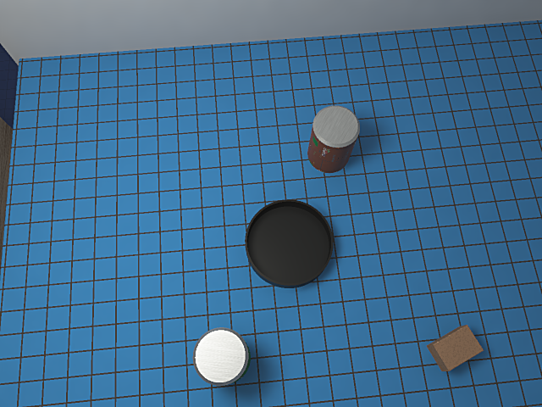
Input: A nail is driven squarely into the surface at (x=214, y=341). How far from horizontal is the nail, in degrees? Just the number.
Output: 90
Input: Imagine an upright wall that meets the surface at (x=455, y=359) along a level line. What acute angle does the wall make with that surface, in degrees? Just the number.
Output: 90
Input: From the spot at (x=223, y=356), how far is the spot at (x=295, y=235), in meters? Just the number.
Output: 0.24
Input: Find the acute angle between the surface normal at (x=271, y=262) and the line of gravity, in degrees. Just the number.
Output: 0
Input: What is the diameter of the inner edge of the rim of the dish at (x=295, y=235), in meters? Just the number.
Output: 0.14
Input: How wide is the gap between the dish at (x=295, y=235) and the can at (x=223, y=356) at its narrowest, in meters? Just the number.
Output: 0.09
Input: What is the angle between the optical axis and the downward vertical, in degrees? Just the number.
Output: 19
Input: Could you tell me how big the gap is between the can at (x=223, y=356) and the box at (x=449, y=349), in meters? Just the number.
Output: 0.27
